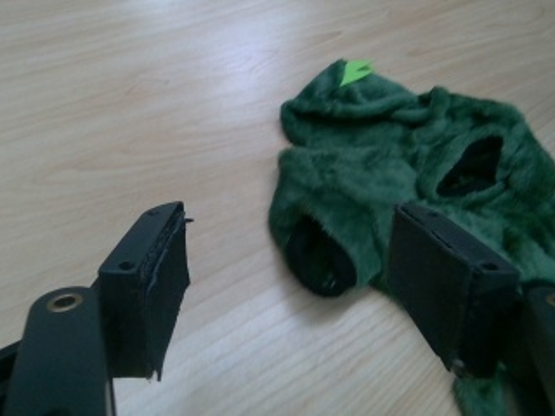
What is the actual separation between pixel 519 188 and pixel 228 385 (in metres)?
0.191

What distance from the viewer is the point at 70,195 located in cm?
20.7

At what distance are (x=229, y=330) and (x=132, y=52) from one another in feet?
0.754

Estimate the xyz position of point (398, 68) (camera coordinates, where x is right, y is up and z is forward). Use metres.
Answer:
(0.102, 0.119, 0.328)

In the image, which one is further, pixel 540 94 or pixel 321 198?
pixel 540 94

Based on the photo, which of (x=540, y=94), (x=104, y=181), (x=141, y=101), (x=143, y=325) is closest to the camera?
(x=143, y=325)

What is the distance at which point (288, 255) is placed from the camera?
19.5cm

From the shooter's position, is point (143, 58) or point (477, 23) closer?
point (143, 58)

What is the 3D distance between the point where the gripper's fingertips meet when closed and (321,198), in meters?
0.092

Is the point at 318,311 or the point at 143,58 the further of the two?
the point at 143,58

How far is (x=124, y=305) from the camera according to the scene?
65mm

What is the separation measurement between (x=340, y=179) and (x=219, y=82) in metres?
0.129

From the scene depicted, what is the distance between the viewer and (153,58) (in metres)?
0.288

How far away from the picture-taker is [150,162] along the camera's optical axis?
0.754 ft

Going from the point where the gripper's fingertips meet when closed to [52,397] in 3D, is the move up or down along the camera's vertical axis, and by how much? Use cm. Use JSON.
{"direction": "down", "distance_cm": 1.7}

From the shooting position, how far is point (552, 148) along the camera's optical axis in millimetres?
298

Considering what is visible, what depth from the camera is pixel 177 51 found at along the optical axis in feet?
0.974

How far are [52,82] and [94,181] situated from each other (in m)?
0.100

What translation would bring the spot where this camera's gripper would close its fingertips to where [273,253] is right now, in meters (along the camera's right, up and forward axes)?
(-0.003, -0.018, 0.094)

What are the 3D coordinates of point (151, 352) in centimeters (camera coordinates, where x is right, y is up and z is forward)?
(-2.4, -2.7, 6.9)

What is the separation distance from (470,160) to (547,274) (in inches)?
3.00

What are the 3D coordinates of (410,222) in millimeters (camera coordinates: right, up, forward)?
(30, -3, 89)

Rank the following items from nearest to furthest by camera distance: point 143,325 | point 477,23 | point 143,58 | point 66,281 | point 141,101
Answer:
1. point 143,325
2. point 66,281
3. point 141,101
4. point 143,58
5. point 477,23

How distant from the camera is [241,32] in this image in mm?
326

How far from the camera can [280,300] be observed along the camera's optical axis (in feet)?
0.634

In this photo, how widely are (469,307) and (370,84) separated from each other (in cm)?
22.8

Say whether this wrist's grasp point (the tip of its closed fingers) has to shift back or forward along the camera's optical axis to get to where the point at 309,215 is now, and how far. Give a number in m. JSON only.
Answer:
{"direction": "forward", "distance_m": 0.081}
